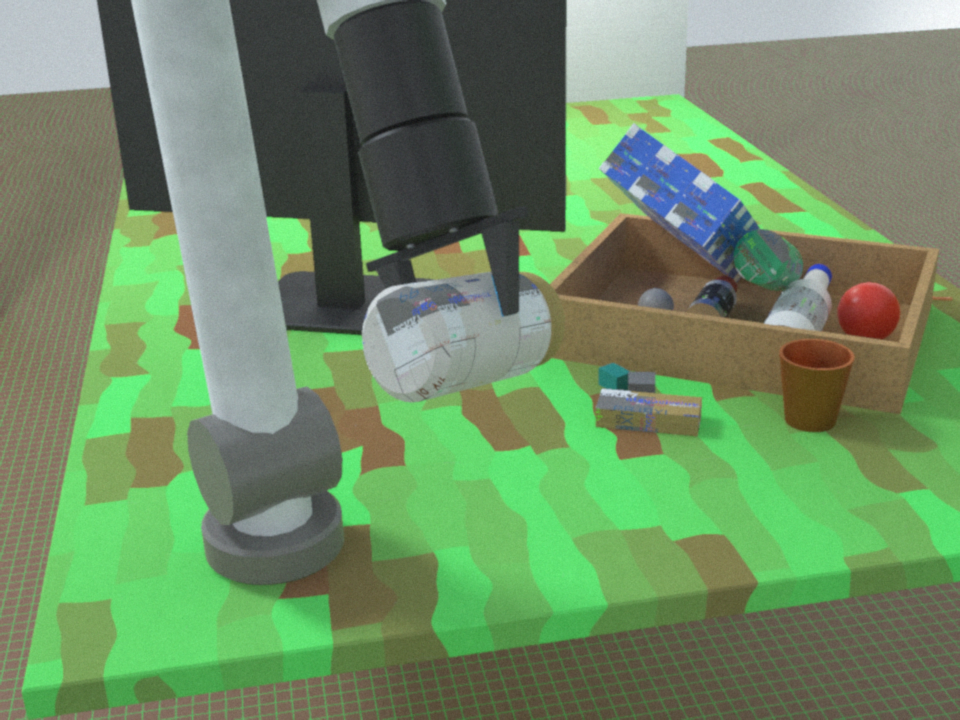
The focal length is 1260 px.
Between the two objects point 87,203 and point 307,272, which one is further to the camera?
point 87,203

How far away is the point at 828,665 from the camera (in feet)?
6.32

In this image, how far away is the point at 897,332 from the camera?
1468mm

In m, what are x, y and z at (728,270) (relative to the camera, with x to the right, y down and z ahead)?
(0.298, -0.107, 1.508)

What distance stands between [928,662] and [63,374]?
1.99 meters

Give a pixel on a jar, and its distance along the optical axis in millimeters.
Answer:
(767, 260), 1384 millimeters

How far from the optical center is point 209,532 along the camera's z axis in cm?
106.7

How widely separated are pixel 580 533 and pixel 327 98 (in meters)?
0.62

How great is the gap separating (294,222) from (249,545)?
918 mm

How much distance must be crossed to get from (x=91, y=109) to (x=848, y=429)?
4.54m

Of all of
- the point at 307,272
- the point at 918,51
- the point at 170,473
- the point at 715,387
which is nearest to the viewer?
the point at 170,473

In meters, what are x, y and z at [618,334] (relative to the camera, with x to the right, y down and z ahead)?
(0.153, -0.028, 1.390)

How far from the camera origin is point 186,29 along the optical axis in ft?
3.04

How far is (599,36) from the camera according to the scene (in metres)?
2.45

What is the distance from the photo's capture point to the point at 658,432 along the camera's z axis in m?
1.27

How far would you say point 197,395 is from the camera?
4.518 ft

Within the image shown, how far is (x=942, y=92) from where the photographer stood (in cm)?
507.5

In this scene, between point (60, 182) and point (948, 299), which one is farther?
point (60, 182)

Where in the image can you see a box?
(679,198)
